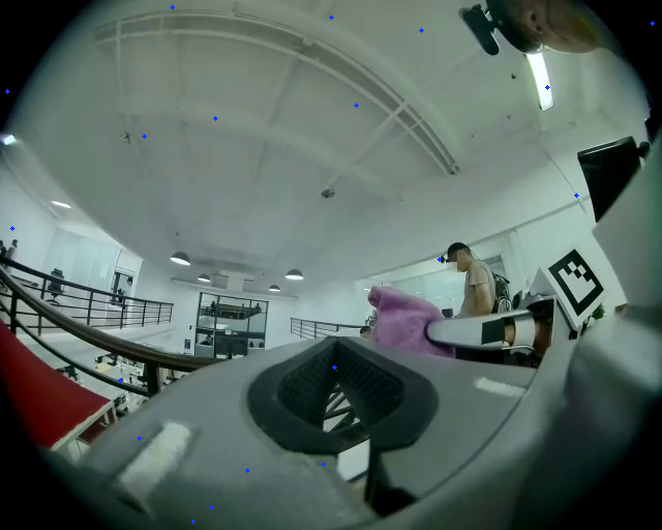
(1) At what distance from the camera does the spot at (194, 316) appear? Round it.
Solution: The z-distance from the camera to the spot at (194, 316) is 5.4 metres.
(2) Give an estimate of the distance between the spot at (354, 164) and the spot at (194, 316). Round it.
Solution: Between the spot at (354, 164) and the spot at (194, 316), the distance is 8.3 metres.
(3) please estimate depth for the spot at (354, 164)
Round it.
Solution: The distance between the camera and the spot at (354, 164) comes out to 2.3 metres.
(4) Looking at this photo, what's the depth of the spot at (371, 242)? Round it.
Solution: The picture puts the spot at (371, 242) at a depth of 3.5 metres.
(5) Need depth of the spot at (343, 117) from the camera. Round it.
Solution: Relative to the camera, the spot at (343, 117) sits at a depth of 1.6 metres.
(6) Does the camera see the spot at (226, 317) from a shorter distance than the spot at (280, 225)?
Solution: Nope.
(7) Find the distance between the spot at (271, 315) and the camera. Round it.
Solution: By my estimate, the spot at (271, 315) is 7.4 metres from the camera.
